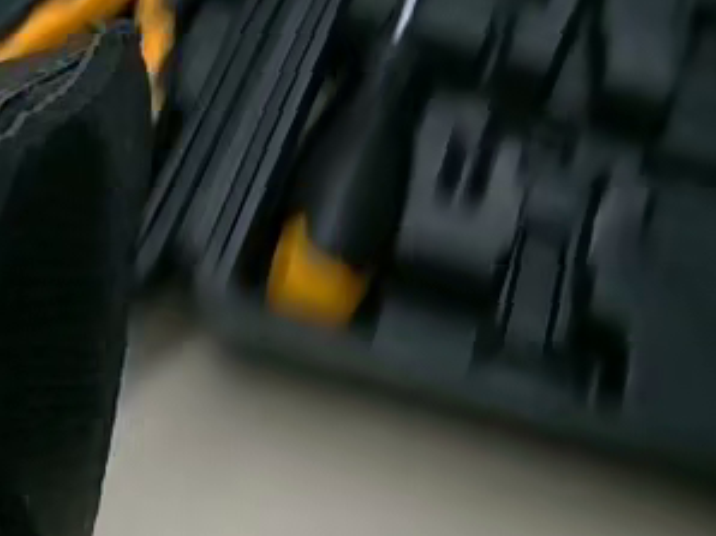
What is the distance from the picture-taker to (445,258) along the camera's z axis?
22.9cm

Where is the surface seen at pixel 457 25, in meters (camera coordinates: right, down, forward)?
(0.030, -0.073, 0.276)

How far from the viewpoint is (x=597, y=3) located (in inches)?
11.51

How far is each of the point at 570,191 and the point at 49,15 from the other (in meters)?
0.151

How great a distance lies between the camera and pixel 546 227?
9.67 inches

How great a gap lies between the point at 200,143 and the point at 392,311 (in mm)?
68

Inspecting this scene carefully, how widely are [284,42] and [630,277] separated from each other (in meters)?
0.115

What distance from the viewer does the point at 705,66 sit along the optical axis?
0.285 m

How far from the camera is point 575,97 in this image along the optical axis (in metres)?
0.272

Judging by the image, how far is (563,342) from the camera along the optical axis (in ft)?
0.746

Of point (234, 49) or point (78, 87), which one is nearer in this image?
point (78, 87)

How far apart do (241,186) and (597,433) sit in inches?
4.07

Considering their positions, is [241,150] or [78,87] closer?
[78,87]

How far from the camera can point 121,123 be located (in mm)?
84

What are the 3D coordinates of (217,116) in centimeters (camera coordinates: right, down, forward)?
(-3.7, -4.1, 25.0)

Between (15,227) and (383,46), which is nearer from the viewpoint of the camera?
(15,227)

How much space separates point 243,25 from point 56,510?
0.215 meters

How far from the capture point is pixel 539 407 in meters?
0.217

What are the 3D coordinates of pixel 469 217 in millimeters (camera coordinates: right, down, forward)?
(28, -13, 237)

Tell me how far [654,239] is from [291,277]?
0.097 meters

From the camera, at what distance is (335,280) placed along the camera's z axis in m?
0.225
